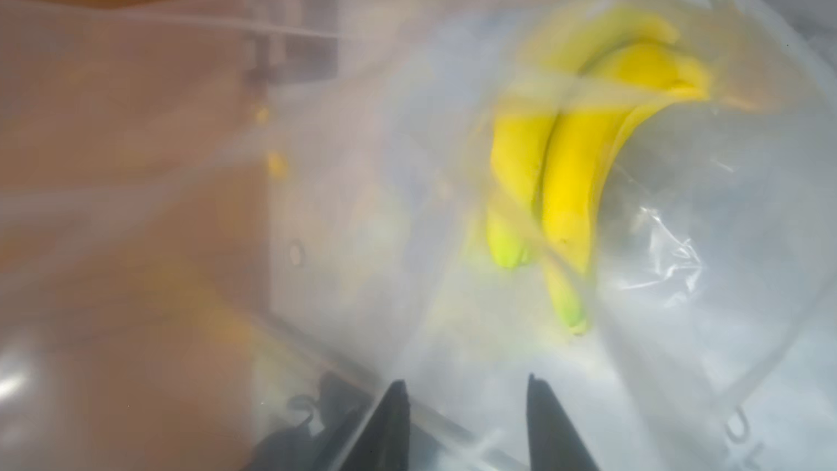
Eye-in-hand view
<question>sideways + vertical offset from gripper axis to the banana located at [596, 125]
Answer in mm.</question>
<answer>right by 75, then up by 20</answer>
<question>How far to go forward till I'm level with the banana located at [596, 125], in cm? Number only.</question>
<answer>15.5</answer>
